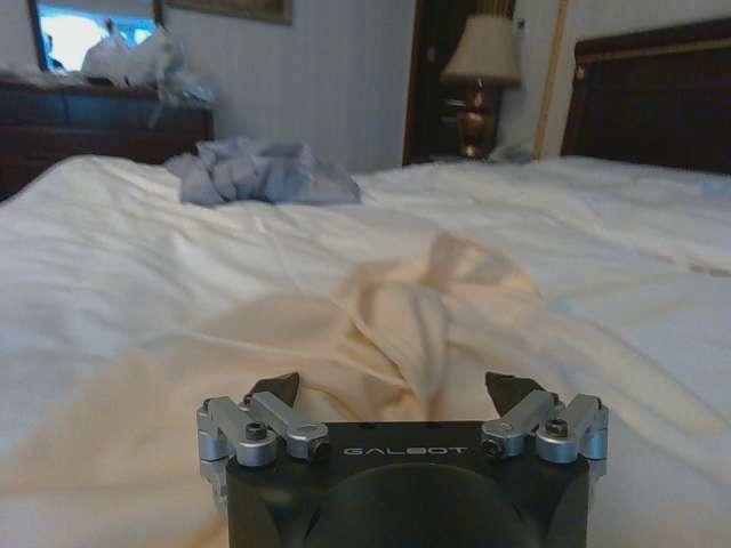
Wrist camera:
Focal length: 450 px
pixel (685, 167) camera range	171 centimetres
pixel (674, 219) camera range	79 centimetres
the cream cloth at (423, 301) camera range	29 centimetres
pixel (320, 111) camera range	344 centimetres
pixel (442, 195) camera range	120 centimetres
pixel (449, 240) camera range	44 centimetres
